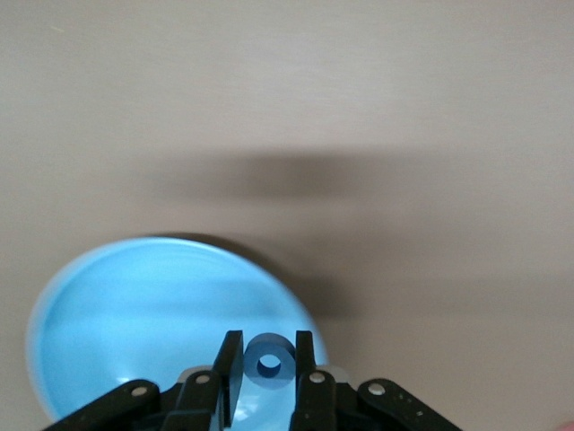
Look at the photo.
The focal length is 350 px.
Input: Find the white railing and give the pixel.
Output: I can't see the white railing here.
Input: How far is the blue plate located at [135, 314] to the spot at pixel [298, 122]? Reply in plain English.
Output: Just about 6.8 inches.
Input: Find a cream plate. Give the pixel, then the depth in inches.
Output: I don't see the cream plate anywhere in the frame.
